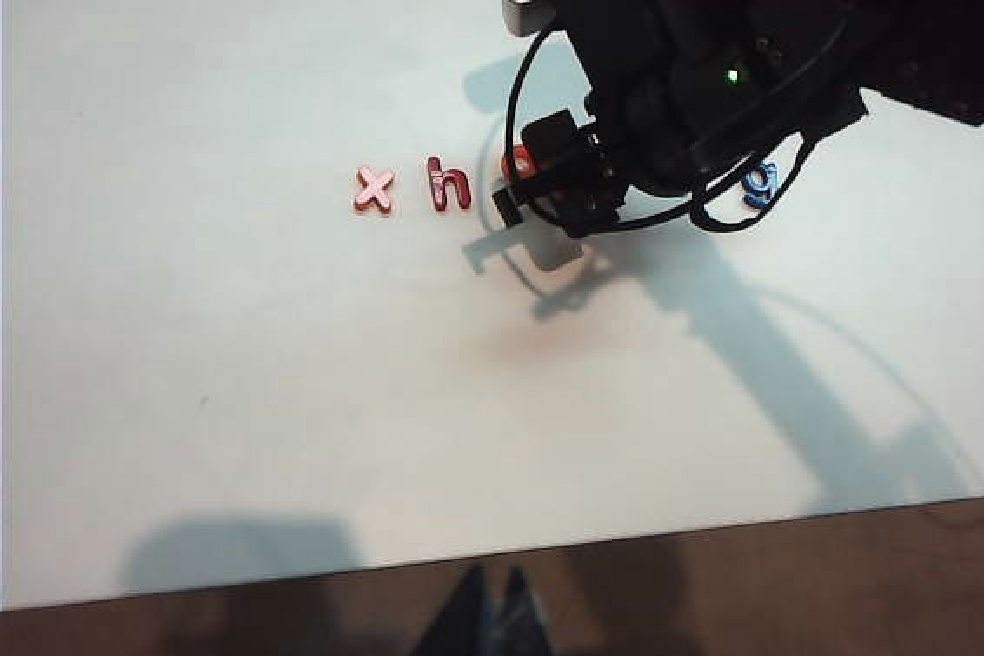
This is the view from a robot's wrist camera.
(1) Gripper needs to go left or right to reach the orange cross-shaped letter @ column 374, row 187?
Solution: left
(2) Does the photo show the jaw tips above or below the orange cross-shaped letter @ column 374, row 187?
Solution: below
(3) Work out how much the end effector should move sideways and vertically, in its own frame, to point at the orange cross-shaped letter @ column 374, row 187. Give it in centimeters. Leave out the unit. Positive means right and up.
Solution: (-10.1, -8.5)
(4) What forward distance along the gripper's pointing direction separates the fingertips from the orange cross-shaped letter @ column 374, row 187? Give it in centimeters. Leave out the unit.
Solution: 33.6
